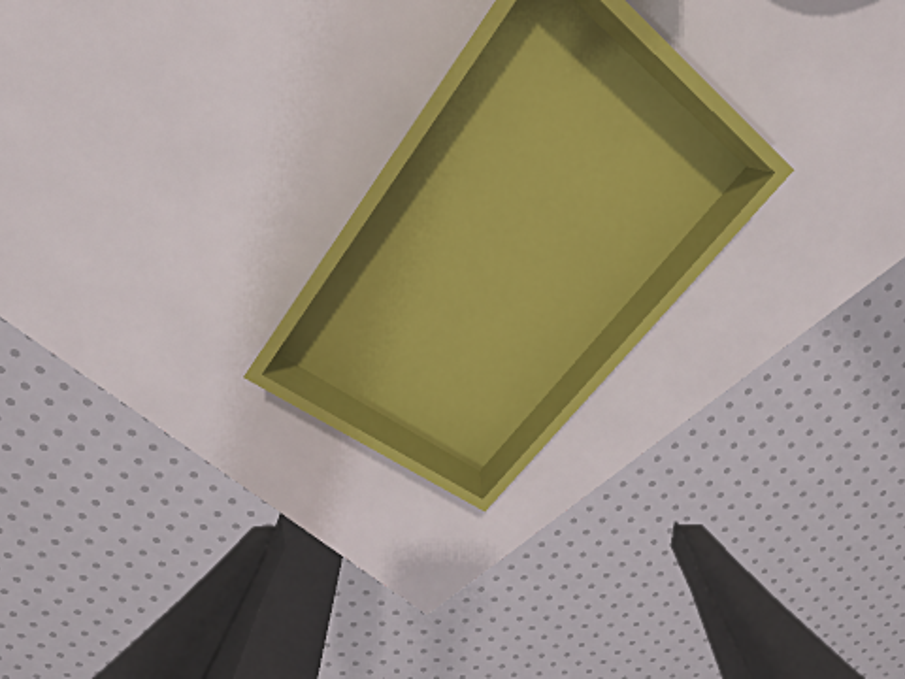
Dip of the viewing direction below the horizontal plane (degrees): 67
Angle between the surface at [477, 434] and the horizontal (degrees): 0
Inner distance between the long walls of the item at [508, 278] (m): 0.163
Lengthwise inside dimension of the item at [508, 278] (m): 0.265
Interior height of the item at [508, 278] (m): 0.031
